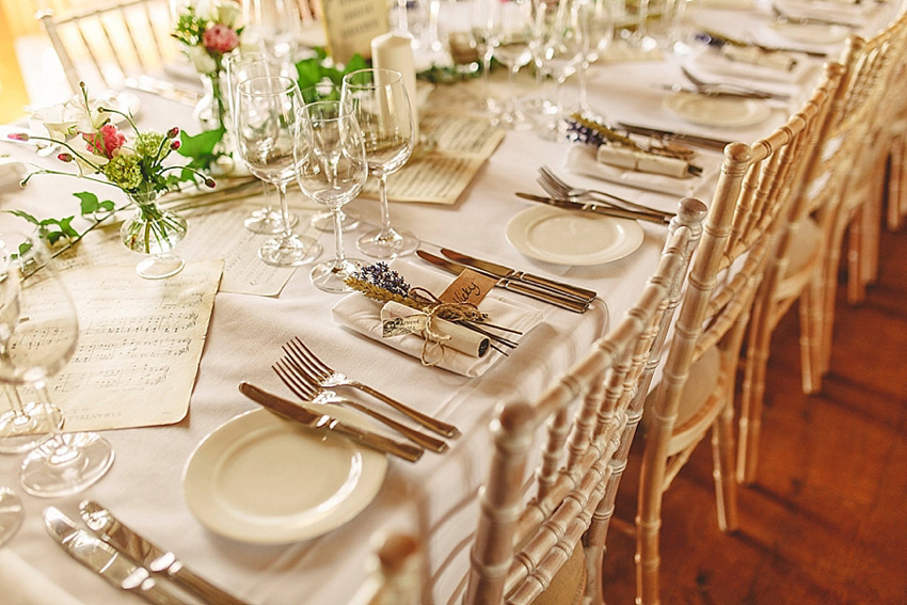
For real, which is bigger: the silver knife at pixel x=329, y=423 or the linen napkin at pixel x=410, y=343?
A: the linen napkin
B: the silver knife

A

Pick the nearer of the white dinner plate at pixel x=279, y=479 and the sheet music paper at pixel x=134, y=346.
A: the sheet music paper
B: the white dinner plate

B

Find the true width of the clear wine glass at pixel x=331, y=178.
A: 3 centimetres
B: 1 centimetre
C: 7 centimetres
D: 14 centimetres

C

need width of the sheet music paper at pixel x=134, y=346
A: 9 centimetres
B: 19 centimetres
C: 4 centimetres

B

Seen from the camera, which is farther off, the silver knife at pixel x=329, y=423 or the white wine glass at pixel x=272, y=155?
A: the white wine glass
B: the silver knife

A

